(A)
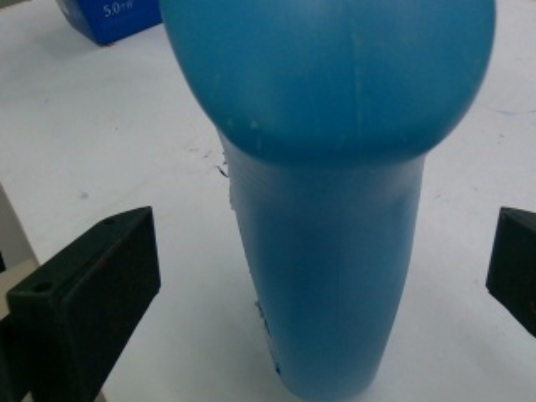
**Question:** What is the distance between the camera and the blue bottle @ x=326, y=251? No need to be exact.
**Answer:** 7 cm

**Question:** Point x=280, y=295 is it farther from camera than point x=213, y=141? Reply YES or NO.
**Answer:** NO

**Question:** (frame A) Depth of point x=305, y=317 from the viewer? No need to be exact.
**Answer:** 9 cm

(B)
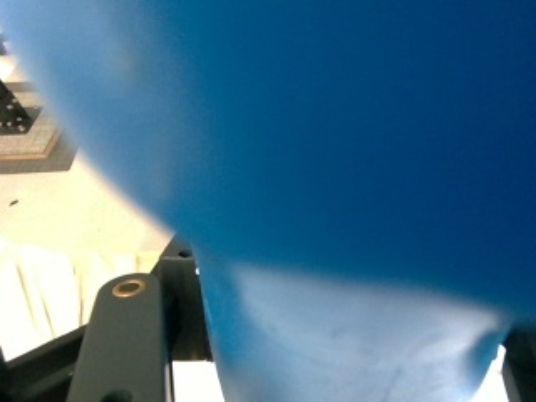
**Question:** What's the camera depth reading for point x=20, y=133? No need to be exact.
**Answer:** 140 cm

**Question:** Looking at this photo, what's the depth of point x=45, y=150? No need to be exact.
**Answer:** 135 cm

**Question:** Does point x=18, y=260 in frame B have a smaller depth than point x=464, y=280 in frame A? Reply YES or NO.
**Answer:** NO

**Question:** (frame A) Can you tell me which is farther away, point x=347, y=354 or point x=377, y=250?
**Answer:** Point x=347, y=354

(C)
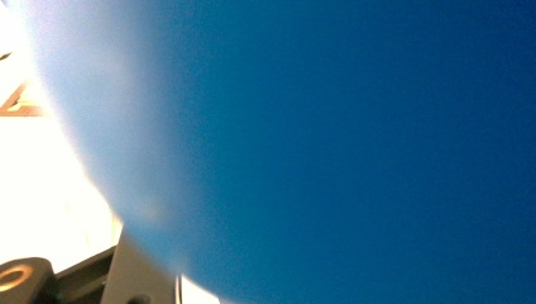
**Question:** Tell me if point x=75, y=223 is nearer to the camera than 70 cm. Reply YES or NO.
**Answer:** YES

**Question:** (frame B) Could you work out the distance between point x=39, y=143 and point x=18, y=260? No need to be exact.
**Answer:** 114 cm

